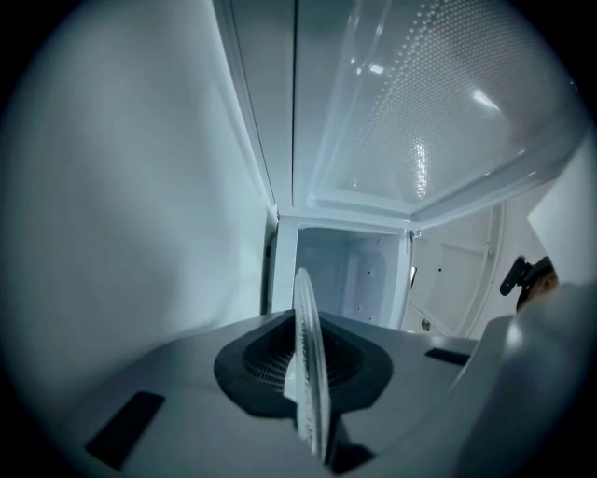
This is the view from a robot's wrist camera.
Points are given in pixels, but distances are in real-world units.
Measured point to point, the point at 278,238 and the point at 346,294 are 34 centimetres apart.
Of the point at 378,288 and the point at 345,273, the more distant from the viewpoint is the point at 345,273.
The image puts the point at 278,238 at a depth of 20 centimetres.
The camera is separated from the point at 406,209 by 15 centimetres.
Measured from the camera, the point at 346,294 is 42 centimetres away.
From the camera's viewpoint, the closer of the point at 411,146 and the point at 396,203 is the point at 411,146.
